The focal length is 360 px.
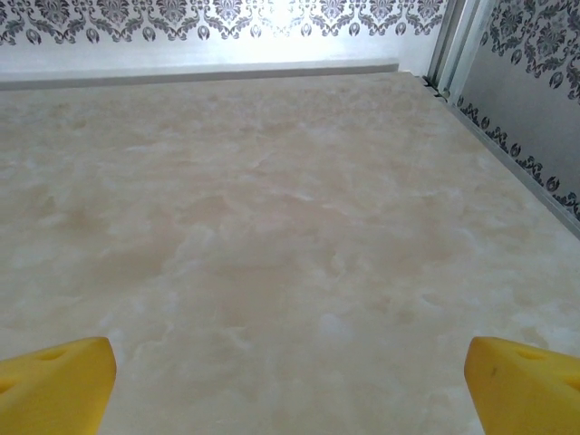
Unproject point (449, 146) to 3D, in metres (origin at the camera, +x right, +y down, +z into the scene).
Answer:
(0.148, -0.070, 0.330)

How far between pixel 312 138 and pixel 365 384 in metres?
0.225

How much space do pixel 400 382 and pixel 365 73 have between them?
38.2 cm

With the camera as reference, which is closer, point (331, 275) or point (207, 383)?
point (207, 383)

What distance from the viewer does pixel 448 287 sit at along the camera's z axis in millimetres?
215

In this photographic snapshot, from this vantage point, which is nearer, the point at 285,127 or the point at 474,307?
the point at 474,307

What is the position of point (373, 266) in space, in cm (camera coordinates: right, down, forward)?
(5.3, 2.9, 22.5)

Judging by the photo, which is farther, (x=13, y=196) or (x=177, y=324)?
(x=13, y=196)

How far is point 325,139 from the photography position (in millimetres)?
332

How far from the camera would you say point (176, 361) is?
6.98 inches

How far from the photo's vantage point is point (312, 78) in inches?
17.01

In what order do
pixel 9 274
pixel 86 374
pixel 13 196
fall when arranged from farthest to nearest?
pixel 13 196, pixel 9 274, pixel 86 374

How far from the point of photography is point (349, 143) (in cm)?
32.8

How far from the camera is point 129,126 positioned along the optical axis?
33.7cm

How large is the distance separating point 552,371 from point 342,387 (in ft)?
0.377

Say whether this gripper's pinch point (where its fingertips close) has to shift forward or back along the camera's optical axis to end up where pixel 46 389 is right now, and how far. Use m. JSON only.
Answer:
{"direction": "back", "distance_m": 0.025}

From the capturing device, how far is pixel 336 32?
16.77 inches

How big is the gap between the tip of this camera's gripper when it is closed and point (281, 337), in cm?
9.9

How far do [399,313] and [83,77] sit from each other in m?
0.424

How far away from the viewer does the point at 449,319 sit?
0.199 m

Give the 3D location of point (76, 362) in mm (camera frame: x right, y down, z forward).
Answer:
(-47, 31, 78)

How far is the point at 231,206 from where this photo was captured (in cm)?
26.1

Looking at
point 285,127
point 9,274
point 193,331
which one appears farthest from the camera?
point 285,127

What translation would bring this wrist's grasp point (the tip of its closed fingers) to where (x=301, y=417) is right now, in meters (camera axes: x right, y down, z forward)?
(0.004, 0.054, 0.067)

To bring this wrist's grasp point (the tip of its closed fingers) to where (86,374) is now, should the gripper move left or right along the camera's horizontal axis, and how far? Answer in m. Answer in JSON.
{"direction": "left", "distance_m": 0.048}

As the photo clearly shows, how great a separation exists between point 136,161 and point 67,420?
0.254m

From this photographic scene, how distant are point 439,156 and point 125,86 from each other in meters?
0.340
